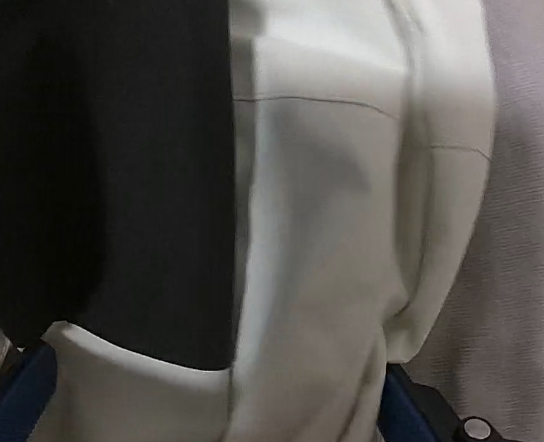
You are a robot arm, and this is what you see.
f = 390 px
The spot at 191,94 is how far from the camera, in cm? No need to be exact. 10 centimeters
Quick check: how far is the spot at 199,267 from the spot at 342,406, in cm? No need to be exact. 5 centimeters
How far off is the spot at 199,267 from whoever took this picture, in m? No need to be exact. 0.10 meters
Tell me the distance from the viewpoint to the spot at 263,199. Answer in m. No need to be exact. 0.10 meters
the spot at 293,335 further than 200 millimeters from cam no
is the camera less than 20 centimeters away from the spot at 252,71 yes
